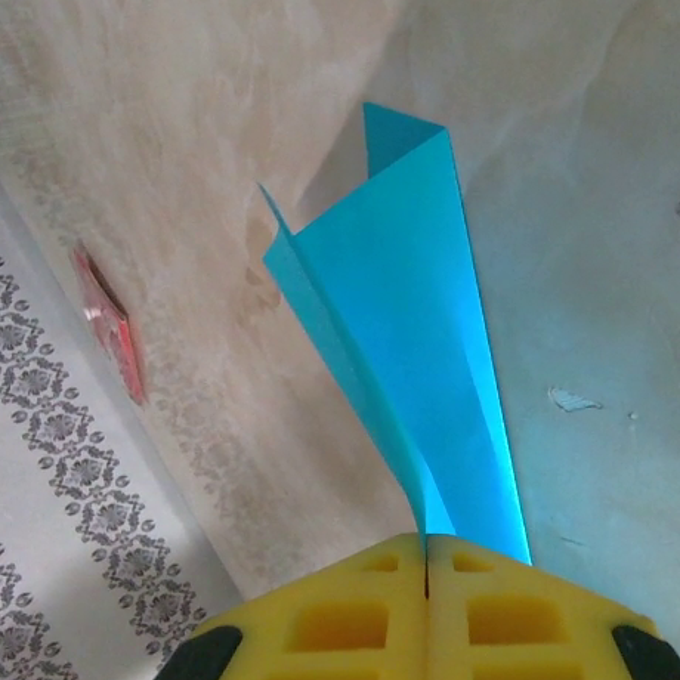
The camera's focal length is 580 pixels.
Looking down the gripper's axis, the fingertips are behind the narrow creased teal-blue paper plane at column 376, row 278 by 0.059 m.
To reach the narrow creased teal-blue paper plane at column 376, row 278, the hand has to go left.
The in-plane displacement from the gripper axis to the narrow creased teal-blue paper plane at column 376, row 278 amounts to 0.011 m left and 0.028 m up.
